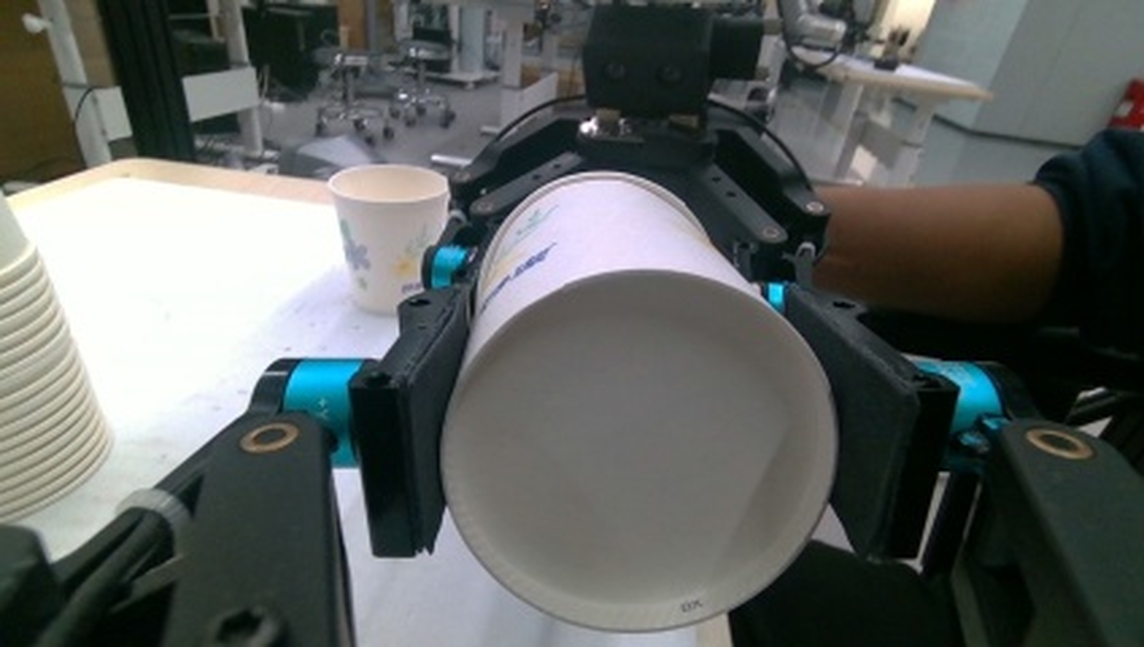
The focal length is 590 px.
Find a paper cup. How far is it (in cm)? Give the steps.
Location: (638, 440)
Opposite edges: (471, 546), (757, 295)
Apparent size = √((757 − 471)² + (546 − 295)²) = 381 px
Physical size ≈ 5.1 cm
Depth = focal length × physical size ÷ apparent size = 590 × 5.1 ÷ 381 = 7.9 cm
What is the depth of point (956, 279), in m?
0.295
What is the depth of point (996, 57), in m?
3.480
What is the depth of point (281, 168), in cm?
196.6
